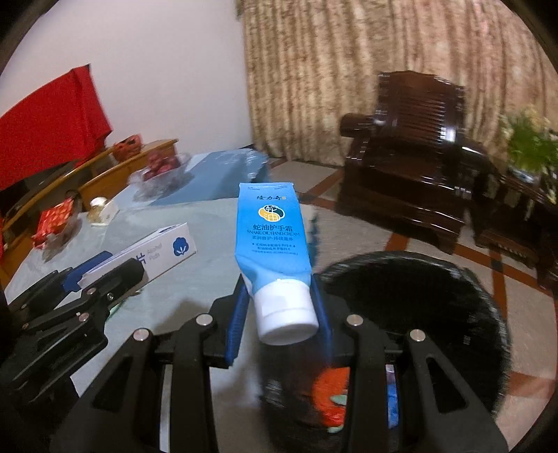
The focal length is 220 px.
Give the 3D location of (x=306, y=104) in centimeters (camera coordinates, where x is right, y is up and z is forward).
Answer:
(25.9, 123.5, 187.7)

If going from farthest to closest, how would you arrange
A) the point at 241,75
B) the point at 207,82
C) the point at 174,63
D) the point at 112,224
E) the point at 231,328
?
the point at 241,75
the point at 207,82
the point at 174,63
the point at 112,224
the point at 231,328

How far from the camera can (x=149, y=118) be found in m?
1.432

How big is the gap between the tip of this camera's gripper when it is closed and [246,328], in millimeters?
152

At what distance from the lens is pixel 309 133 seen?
6.668 ft

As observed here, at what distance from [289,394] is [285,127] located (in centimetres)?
234.9

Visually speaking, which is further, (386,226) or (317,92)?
(317,92)

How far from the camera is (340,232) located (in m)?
1.193

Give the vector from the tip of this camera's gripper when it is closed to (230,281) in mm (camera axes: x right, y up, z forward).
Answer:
(-79, -48, 194)

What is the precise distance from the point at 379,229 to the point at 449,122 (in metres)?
0.968

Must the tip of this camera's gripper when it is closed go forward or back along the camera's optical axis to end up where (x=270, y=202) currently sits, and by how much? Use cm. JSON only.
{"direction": "forward", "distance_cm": 2.6}

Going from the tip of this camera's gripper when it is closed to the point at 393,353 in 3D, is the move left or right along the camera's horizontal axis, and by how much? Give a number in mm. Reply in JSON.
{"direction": "right", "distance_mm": 40}

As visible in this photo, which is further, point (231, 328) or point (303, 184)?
point (303, 184)

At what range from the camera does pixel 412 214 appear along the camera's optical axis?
3.273 ft

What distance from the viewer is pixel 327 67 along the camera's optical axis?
153.2 cm

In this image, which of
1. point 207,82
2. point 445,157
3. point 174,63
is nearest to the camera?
point 445,157

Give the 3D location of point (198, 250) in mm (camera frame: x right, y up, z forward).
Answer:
(-158, -44, 394)

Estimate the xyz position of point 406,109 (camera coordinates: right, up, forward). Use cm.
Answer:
(92.2, 86.8, 118.8)

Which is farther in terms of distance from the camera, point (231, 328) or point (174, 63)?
point (174, 63)

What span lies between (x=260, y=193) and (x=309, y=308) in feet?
0.330

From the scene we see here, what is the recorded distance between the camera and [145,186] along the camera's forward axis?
615 mm

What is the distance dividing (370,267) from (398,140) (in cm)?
141.5

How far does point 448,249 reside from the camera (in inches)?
35.62

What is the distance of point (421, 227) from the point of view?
3.560 feet

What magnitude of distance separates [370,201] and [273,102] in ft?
5.373

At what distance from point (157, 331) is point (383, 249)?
1064 mm

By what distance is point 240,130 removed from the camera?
2306mm
